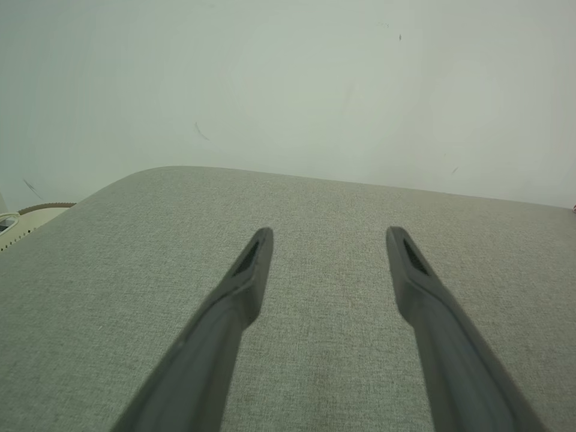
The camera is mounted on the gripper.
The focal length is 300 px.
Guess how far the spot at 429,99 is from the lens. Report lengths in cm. 51.9
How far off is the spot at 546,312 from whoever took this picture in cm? 21.6
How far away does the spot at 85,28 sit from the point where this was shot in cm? 55.6
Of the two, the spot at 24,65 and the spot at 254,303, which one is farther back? spot at 24,65
